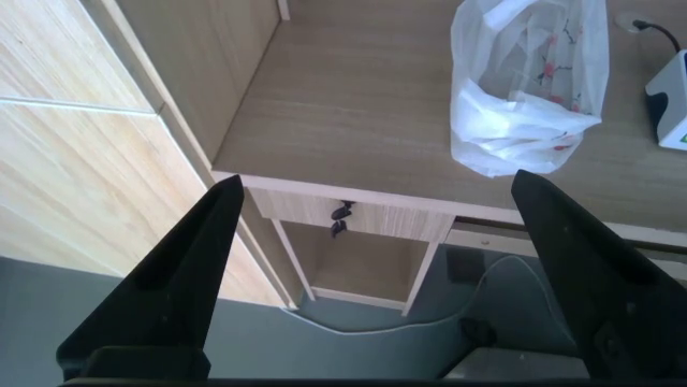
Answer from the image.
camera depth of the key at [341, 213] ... 47.9 cm
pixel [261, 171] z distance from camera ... 45.0 cm
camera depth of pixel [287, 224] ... 67.7 cm
